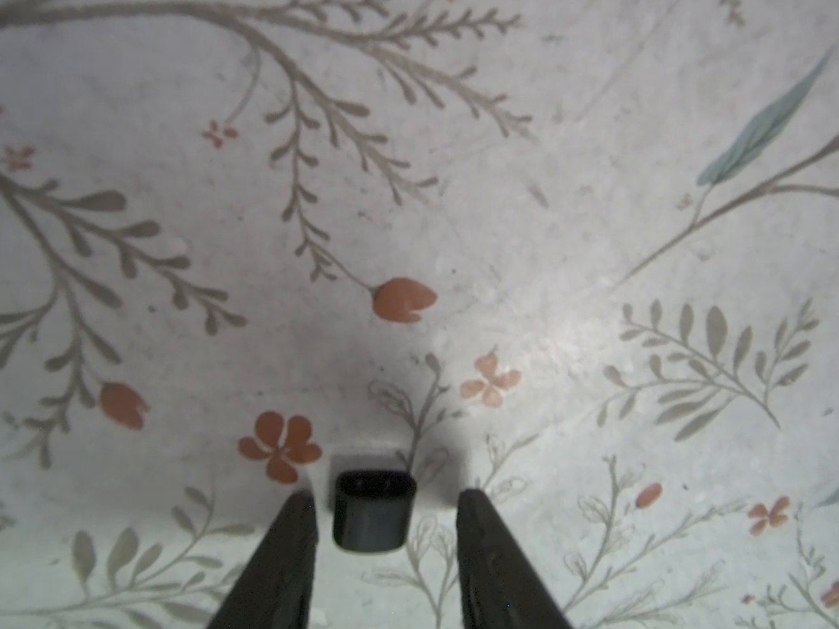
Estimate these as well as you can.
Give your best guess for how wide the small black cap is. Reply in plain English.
It's about 0.017 m across.
